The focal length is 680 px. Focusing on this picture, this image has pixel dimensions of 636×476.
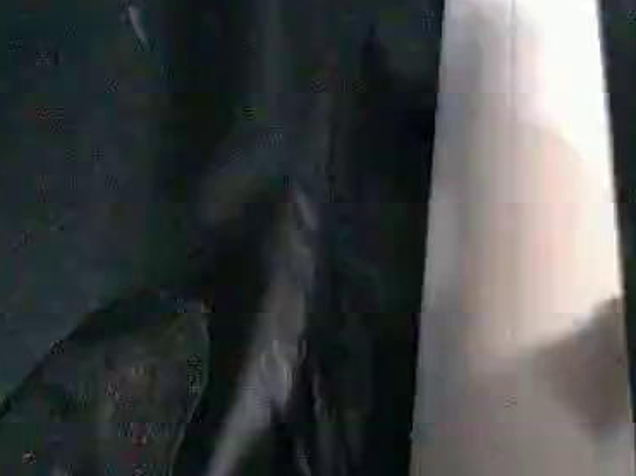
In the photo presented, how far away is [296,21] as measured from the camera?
0.560 ft

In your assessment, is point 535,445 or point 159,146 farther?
point 159,146

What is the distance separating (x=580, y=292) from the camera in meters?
0.11

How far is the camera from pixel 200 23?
0.556 ft

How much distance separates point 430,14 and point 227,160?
0.215 ft

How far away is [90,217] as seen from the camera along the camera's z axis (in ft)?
0.49

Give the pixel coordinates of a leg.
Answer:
(516, 363)

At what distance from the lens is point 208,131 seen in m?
0.16

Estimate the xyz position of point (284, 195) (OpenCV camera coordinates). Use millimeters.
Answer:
(-7, -10, 151)

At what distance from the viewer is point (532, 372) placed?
0.11 m

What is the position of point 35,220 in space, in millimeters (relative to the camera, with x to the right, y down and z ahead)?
(-60, -4, 151)

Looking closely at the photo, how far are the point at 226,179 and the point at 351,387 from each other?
0.175ft

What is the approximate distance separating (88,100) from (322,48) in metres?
0.06

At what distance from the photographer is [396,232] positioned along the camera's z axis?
0.489 feet

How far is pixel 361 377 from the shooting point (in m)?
0.14

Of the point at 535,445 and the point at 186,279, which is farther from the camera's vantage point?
the point at 186,279

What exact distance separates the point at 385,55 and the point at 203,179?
0.06 meters
